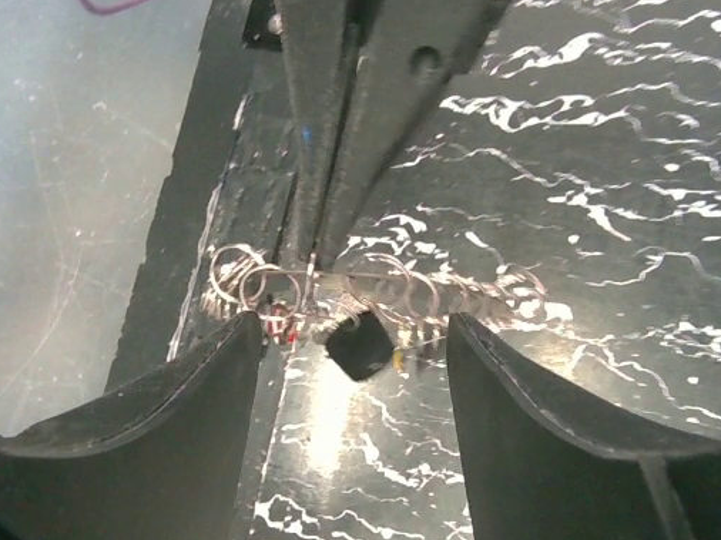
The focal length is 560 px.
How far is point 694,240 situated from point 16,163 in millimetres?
602

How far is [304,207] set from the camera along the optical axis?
6.59 inches

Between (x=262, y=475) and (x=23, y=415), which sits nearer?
(x=262, y=475)

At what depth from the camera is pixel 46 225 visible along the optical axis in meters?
0.518

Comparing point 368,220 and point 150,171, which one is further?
point 150,171

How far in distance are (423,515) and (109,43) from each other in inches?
20.29

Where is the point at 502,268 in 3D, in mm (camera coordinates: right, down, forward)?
(108, -1, 426)

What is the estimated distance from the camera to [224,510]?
11.5 centimetres

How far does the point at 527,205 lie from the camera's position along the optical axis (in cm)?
43.1

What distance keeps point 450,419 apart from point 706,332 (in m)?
0.189

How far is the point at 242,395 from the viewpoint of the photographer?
12.9 cm

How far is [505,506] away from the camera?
9.5 centimetres

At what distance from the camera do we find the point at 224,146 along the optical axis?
19.43 inches

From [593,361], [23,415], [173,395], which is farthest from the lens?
[23,415]

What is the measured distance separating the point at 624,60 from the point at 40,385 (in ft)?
1.843

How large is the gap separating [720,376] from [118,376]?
462 mm

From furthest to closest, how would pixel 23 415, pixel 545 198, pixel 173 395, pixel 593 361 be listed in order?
pixel 23 415, pixel 545 198, pixel 593 361, pixel 173 395

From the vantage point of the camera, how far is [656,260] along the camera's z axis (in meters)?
0.405

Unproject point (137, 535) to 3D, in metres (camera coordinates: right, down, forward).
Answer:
(-0.028, 0.033, 0.069)

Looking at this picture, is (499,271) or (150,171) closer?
(499,271)

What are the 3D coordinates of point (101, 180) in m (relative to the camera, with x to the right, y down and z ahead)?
(-0.241, -0.084, 0.514)

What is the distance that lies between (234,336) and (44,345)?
0.453 metres

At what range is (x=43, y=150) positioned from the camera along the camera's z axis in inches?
21.05
